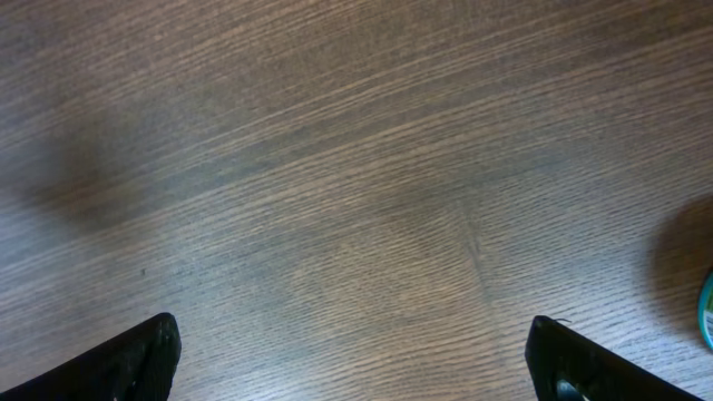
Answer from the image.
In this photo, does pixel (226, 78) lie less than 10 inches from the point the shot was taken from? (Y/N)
Y.
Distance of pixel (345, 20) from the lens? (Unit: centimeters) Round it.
~17 centimeters.
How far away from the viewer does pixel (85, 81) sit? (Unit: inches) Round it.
~7 inches.
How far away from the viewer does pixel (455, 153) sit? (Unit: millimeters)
~177 millimeters.
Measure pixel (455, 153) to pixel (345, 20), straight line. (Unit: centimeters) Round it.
~8 centimeters.
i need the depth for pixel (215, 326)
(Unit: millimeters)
~193 millimeters.
